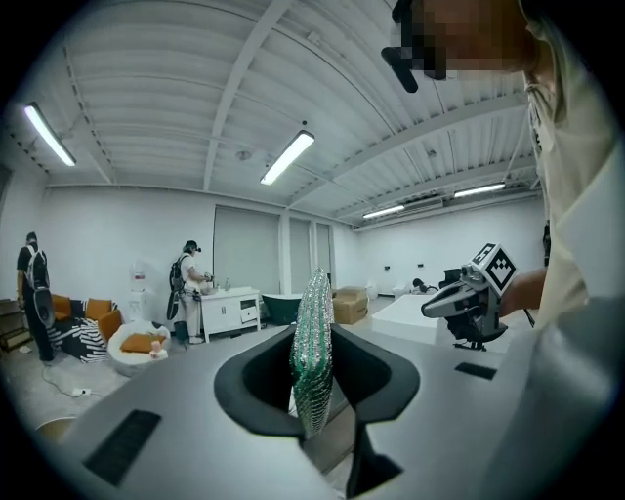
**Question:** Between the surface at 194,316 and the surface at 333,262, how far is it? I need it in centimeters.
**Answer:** 392.2 centimeters.

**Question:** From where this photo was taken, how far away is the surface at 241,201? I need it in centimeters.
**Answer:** 309.1 centimeters.

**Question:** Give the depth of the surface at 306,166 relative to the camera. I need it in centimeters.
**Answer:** 235.8 centimeters.

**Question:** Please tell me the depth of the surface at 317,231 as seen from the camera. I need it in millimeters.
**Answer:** 4588 millimeters.

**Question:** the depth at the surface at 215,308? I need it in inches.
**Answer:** 82.0 inches.

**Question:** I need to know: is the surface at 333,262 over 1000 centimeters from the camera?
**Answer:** No.

